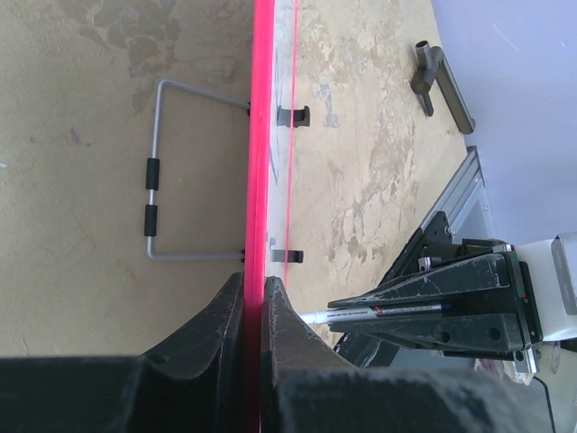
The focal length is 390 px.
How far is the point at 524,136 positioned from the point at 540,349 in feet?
1.987

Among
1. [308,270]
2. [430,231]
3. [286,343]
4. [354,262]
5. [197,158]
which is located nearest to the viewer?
[286,343]

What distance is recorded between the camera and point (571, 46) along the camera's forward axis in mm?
613

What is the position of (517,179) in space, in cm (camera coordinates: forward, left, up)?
(78.8, -45.9, 7.5)

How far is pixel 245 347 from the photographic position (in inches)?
4.33

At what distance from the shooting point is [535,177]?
76.6 cm

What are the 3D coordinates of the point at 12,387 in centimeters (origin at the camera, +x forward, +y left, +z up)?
(3.1, 2.3, -1.4)

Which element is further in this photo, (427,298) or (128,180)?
(128,180)

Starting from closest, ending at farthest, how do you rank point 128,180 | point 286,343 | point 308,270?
point 286,343
point 128,180
point 308,270

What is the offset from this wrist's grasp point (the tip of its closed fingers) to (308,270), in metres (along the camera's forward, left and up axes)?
(0.317, -0.036, -0.039)

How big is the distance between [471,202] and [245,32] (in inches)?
23.41

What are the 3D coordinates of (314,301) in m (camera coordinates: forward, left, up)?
(0.473, -0.031, -0.104)

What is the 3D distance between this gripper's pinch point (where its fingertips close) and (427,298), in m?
0.169

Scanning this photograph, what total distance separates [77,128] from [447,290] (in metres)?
0.288

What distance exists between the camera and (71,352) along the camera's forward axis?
28.2 cm

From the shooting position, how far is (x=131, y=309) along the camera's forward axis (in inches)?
12.32

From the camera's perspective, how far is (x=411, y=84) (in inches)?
24.56

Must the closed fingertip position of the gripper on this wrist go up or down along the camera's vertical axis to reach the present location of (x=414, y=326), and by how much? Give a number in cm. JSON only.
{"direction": "down", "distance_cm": 5.0}

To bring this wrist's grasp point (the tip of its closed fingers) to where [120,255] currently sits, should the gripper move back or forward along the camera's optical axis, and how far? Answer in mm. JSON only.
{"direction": "forward", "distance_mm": 158}

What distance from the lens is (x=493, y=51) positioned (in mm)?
676

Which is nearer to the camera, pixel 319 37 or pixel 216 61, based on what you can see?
pixel 216 61

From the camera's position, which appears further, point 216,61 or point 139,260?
point 216,61

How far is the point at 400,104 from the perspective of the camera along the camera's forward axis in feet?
1.974

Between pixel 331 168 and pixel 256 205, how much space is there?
1.258 ft

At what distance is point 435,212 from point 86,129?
577 millimetres

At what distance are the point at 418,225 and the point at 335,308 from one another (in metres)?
0.405

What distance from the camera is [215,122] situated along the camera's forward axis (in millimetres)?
368
